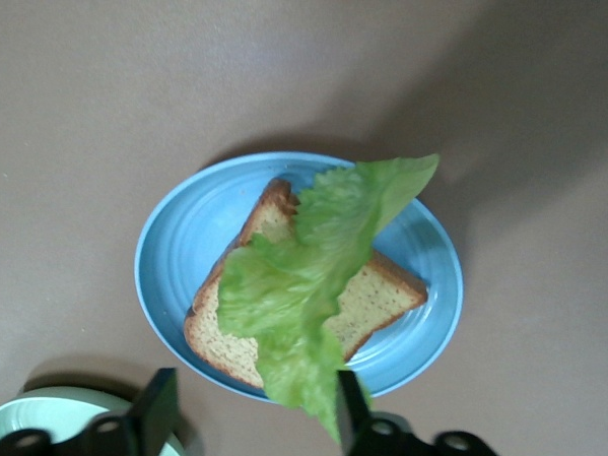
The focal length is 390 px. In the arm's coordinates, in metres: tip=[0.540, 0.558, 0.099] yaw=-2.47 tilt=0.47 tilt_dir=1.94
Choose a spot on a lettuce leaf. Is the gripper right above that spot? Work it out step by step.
Lettuce leaf: at (281, 286)
Where the gripper would land: (273, 328)
Error right in the picture ≈ 0.003 m
Error up in the picture ≈ 0.021 m
Picture right, in the arm's axes = (cos(yaw), sin(yaw)) = (cos(-2.47), sin(-2.47)) = (-0.783, -0.622)
Picture up, in the arm's axes = (-sin(yaw), cos(yaw)) = (0.622, -0.783)
Move = error right × picture right + error up × picture up = 0.003 × (-0.783, -0.622) + 0.021 × (0.622, -0.783) = (0.011, -0.018) m
New position = tip + move = (0.540, 0.558) + (0.011, -0.018) = (0.551, 0.540) m
Distance to move = √(0.011² + (-0.018)²) = 0.021 m
Lined up (within 0.02 m)? 0.021 ≥ 0.02, so no
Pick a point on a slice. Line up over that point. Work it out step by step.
Slice: at (383, 291)
Where the gripper would land: (273, 328)
Error right in the picture ≈ 0.056 m
Error up in the picture ≈ -0.006 m, after correcting for the viewing angle (in raw pixels, the point is above the landing spot)
Picture right, in the arm's axes = (cos(yaw), sin(yaw)) = (cos(-2.47), sin(-2.47)) = (-0.783, -0.622)
Picture up, in the arm's axes = (-sin(yaw), cos(yaw)) = (0.622, -0.783)
Move = error right × picture right + error up × picture up = 0.056 × (-0.783, -0.622) + (-0.006) × (0.622, -0.783) = (-0.048, -0.030) m
New position = tip + move = (0.540, 0.558) + (-0.048, -0.030) = (0.492, 0.528) m
Distance to move = √((-0.048)² + (-0.030)²) = 0.057 m
Lined up before moving (within 0.02 m)? 0.057 ≥ 0.02, so no
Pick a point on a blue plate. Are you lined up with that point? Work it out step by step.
Blue plate: at (194, 223)
Where the gripper would land: (273, 328)
Error right in the picture ≈ -0.058 m
Error up in the picture ≈ 0.022 m
Picture right, in the arm's axes = (cos(yaw), sin(yaw)) = (cos(-2.47), sin(-2.47)) = (-0.783, -0.622)
Picture up, in the arm's axes = (-sin(yaw), cos(yaw)) = (0.622, -0.783)
Move = error right × picture right + error up × picture up = -0.058 × (-0.783, -0.622) + 0.022 × (0.622, -0.783) = (0.059, 0.019) m
New position = tip + move = (0.540, 0.558) + (0.059, 0.019) = (0.599, 0.577) m
Distance to move = √(0.059² + 0.019²) = 0.062 m
Lined up (within 0.02 m)? 0.062 ≥ 0.02, so no
